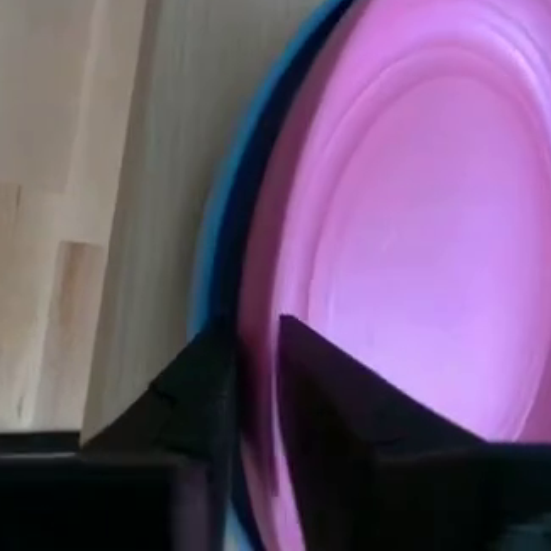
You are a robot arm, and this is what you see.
The camera is separated from the pale pink plate located at (458,234) by 16cm.
Aiming the tool tip at the pale pink plate located at (458,234) without moving forward requires 6cm to the right and 0cm up.
